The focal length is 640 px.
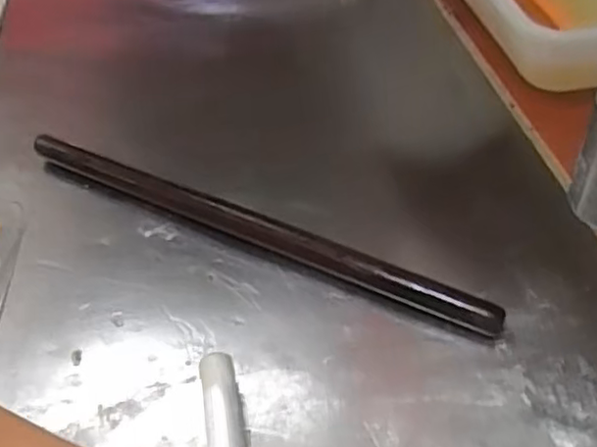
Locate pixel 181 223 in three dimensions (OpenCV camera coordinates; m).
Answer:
(-0.132, 0.001, 0.739)

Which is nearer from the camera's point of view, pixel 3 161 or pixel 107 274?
pixel 107 274

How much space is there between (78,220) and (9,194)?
0.333 ft

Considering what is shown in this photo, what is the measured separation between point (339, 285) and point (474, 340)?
14.5cm

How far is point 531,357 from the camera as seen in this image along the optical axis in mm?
591

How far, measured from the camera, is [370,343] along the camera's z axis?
2.013 ft

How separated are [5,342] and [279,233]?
0.944 feet

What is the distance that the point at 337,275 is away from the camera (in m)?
0.66

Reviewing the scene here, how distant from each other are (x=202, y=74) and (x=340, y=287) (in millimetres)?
478

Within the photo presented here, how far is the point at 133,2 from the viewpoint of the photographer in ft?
3.84

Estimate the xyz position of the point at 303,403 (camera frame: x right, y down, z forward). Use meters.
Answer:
(0.004, 0.163, 0.574)

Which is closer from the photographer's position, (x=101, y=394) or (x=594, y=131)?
(x=594, y=131)

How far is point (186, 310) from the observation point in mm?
650

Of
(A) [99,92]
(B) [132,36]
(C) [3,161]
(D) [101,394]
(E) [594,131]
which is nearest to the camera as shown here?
(E) [594,131]

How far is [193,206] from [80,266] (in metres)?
0.14

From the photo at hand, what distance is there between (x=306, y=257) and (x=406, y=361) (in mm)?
155

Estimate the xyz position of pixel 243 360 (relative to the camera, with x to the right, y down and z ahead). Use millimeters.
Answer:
(-52, 129, 603)

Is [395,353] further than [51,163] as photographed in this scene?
No

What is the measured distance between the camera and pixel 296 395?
22.78 inches

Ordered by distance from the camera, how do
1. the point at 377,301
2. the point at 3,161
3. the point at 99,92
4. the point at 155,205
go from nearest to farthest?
the point at 377,301
the point at 155,205
the point at 3,161
the point at 99,92

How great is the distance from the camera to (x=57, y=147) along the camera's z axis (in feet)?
2.65

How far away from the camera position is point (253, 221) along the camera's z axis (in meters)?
0.71

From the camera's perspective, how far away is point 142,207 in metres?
0.76
